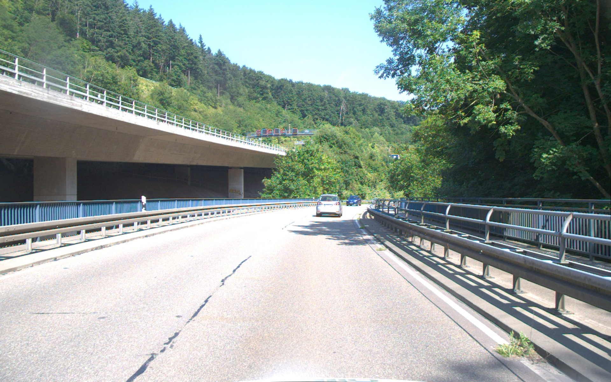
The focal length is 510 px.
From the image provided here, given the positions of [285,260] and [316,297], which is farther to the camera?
[285,260]

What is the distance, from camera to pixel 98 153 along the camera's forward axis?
139 ft

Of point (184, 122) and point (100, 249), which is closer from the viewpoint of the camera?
point (100, 249)

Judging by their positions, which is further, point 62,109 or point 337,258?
point 62,109

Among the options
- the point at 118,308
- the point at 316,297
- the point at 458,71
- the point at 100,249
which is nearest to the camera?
the point at 118,308

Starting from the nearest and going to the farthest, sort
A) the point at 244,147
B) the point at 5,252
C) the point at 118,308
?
the point at 118,308, the point at 5,252, the point at 244,147

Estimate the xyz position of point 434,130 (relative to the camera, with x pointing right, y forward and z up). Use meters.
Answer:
(7.61, 31.41, 3.31)

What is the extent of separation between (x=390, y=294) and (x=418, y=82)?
7.15m

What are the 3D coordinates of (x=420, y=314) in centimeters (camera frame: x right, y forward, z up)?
(144, 672, -157)

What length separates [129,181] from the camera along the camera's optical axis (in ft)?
262

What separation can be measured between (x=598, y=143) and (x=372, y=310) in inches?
480

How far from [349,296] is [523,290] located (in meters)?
2.68

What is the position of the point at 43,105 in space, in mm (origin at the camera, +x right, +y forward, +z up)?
(-14506, 27940, 4285)

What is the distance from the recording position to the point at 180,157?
204ft

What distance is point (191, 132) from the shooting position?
5171cm

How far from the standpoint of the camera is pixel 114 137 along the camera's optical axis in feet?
144

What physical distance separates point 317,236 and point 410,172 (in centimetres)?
3002

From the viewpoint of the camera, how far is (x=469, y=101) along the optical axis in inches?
595

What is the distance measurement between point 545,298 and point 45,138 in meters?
34.4

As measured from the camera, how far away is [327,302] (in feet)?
24.0

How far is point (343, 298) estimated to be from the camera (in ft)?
25.1

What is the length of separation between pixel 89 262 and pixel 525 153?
13.9m

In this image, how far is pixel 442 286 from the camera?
28.6 ft
